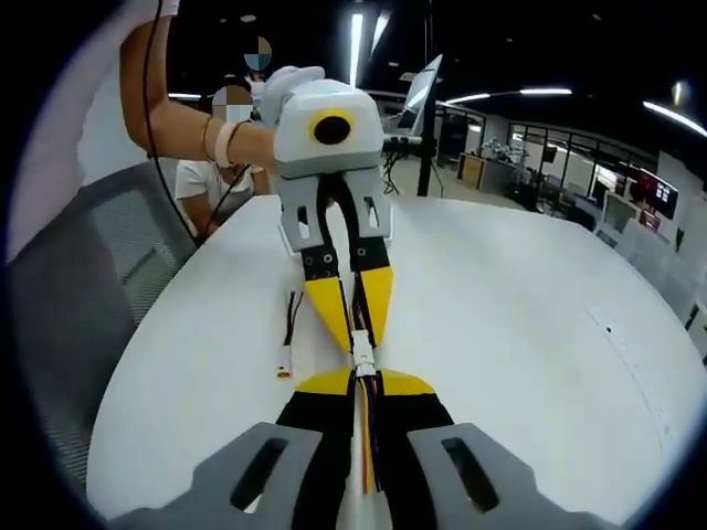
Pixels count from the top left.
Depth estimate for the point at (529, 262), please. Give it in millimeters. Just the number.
320

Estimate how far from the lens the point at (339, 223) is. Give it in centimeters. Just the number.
39.1

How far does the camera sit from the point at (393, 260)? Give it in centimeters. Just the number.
29.9

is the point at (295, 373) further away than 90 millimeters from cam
Yep.

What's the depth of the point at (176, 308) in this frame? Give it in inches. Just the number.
7.6

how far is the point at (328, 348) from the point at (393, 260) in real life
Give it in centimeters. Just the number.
15.8

